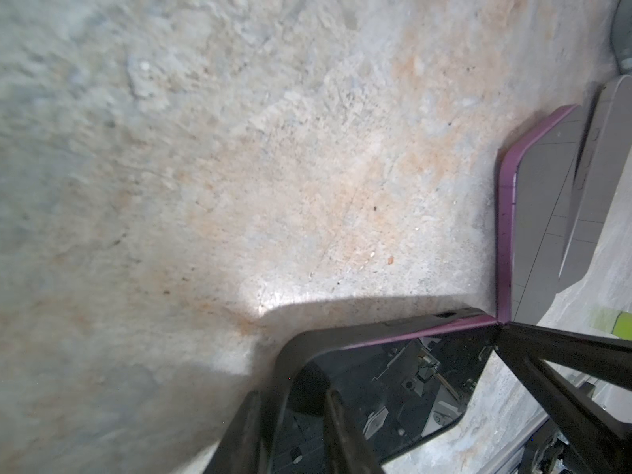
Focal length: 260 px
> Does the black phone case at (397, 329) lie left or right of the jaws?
right
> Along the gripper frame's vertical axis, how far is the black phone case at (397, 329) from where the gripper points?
up by 9 millimeters
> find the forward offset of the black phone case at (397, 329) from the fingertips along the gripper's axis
approx. 26 millimeters
